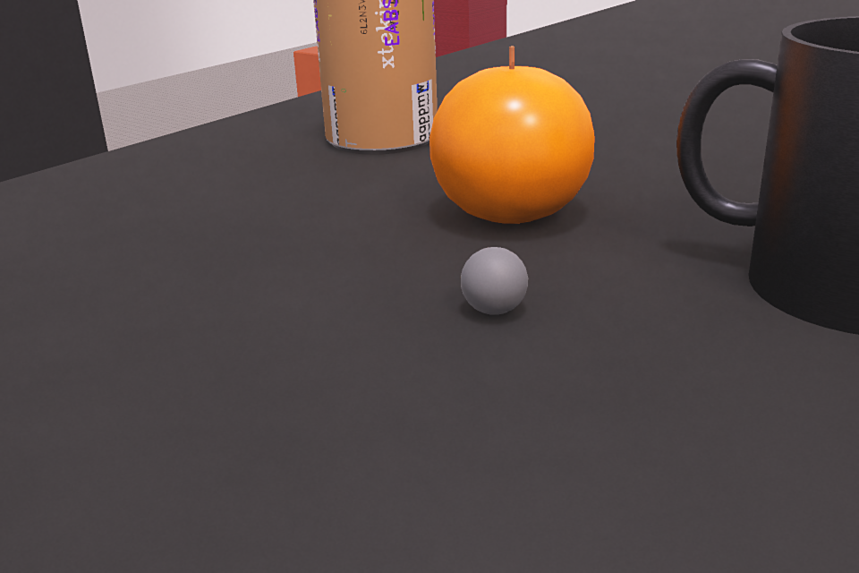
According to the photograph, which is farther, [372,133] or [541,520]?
[372,133]

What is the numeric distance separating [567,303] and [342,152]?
247 millimetres

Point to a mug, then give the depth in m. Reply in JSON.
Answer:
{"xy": [795, 172], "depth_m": 0.316}

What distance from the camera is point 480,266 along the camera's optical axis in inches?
12.97

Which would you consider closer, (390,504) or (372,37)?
(390,504)

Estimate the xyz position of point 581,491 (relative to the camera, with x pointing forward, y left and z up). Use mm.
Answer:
(245, -43, -58)

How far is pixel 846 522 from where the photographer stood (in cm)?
22.9

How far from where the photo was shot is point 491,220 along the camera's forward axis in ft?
1.377

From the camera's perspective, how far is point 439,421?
10.95 inches

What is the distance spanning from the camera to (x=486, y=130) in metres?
0.387

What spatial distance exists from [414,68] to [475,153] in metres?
0.156

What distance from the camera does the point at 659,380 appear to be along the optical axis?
0.295 metres

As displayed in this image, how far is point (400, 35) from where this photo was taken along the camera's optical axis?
0.511 m

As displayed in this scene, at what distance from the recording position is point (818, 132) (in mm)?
303

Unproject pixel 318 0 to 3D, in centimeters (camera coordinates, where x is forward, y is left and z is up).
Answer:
(51.6, 6.7, 17.1)

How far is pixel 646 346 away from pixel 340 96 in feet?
0.945

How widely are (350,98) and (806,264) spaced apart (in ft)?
0.979

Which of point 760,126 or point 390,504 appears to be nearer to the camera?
point 390,504
